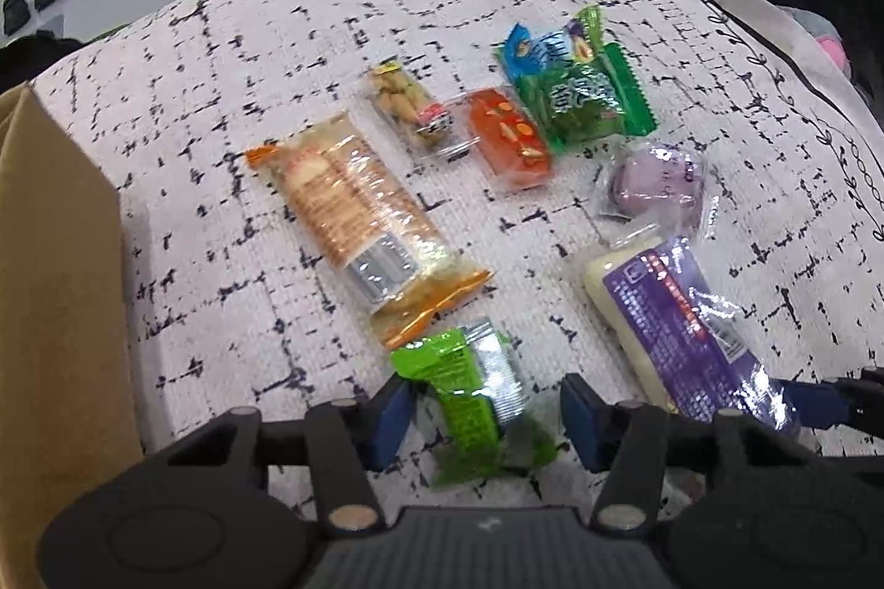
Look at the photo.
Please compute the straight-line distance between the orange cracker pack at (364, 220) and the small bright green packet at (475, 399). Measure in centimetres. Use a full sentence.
Going straight from the orange cracker pack at (364, 220) to the small bright green packet at (475, 399) covers 7.5 centimetres.
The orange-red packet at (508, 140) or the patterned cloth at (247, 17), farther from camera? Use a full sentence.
Depth comparison of the orange-red packet at (508, 140) and the patterned cloth at (247, 17): the farther is the patterned cloth.
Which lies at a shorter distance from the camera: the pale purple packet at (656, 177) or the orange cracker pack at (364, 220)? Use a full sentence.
Between the pale purple packet at (656, 177) and the orange cracker pack at (364, 220), the one closer to the camera is the orange cracker pack.
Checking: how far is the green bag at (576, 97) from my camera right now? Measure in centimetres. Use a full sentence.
From the lens, the green bag at (576, 97) is about 19.1 centimetres away.
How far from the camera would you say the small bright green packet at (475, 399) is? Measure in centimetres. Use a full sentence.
Along the camera's viewing axis, the small bright green packet at (475, 399) is 14.1 centimetres out.
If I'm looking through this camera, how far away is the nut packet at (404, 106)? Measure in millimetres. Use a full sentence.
From where the picture was taken, the nut packet at (404, 106) is about 193 millimetres away.
